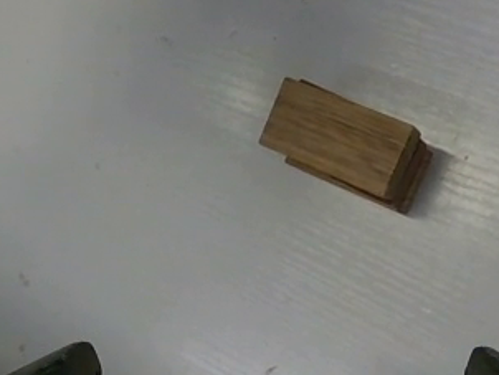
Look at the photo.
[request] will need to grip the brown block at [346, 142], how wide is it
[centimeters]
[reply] 3.2 cm
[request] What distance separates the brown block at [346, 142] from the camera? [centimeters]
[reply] 25.6 cm
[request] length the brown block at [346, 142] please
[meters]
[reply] 0.061 m
